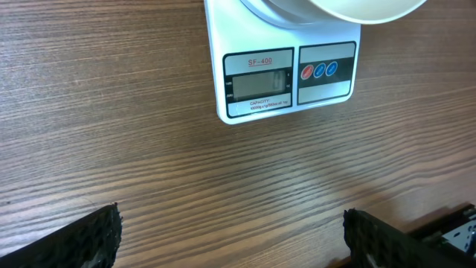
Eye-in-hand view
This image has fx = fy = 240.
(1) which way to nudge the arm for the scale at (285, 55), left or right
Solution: right
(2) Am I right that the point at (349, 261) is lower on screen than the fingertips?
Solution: yes
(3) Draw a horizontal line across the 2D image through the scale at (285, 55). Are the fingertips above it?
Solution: no
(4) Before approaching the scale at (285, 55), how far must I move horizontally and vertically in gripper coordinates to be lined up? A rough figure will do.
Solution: right by 4 centimeters; up by 4 centimeters
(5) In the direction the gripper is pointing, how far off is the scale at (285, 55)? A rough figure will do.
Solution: 15 centimeters
